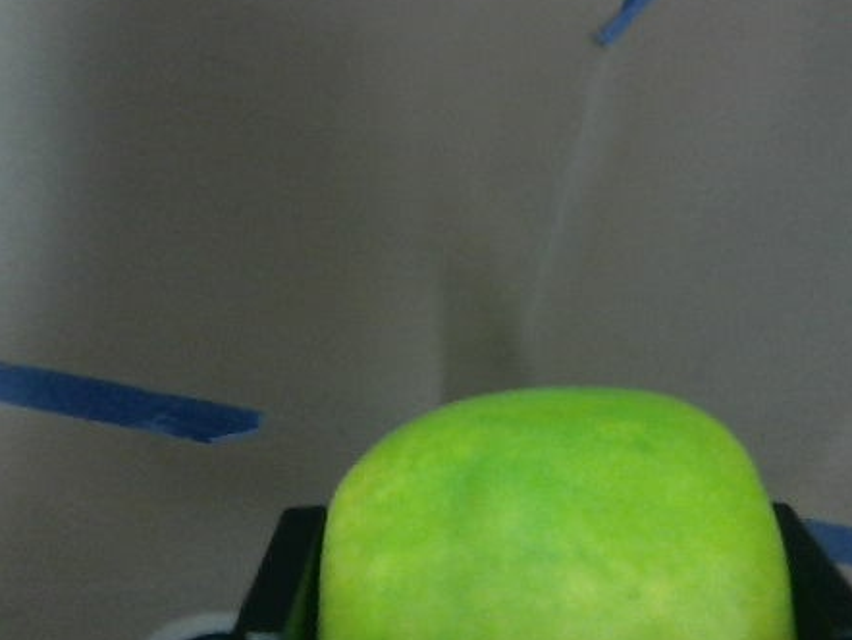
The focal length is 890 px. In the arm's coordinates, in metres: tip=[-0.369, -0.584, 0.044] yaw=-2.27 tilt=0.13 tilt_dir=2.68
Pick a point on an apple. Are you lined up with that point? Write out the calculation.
Apple: at (532, 534)
Where the gripper would land: (514, 435)
Offset right in the image ≈ -0.003 m
Offset up in the image ≈ 0.019 m (as if seen from straight overhead; perspective puts the point's pixel below the landing spot)
Image right, in the arm's axes = (cos(yaw), sin(yaw)) = (cos(-2.27), sin(-2.27)) = (-0.644, -0.765)
Image up, in the arm's axes = (-sin(yaw), cos(yaw)) = (0.765, -0.644)
Move = offset right * image right + offset up * image up = -0.003 * (-0.644, -0.765) + 0.019 * (0.765, -0.644) = (0.016, -0.010) m
Target = tip + move = (-0.369, -0.584) + (0.016, -0.010) = (-0.353, -0.594) m
Length of the move = sqrt(0.016^2 + (-0.010)^2) = 0.019 m
Lined up (within 0.02 m)? 0.019 < 0.02, so yes
